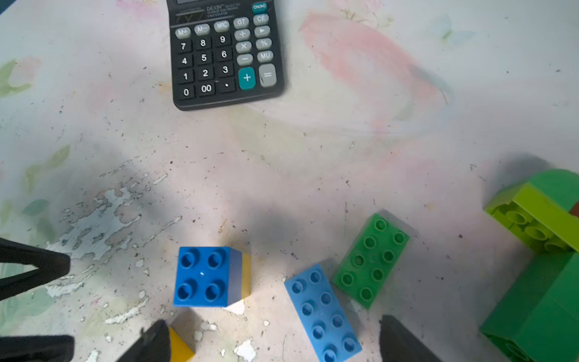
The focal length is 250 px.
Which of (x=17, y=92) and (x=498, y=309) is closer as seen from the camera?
(x=498, y=309)

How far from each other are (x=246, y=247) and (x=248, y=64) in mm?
180

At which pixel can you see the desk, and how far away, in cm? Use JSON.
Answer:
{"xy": [293, 158], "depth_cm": 25.4}

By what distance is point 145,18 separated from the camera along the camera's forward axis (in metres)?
0.320

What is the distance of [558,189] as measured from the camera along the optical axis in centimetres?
21.3

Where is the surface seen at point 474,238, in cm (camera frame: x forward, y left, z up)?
(23.0, -16.0, -4.7)

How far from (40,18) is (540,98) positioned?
62.0cm

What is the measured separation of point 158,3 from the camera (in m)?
0.329

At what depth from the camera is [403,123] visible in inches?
10.49

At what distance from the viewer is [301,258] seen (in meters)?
0.222

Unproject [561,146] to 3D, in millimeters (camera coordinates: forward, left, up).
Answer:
(258, -255, 30)

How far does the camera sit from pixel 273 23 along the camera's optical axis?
0.916 feet

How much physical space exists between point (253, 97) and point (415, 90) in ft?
0.567

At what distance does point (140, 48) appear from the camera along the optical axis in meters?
0.304

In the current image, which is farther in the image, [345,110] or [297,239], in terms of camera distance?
[345,110]

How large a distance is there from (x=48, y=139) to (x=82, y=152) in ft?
0.162

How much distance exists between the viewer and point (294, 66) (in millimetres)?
291
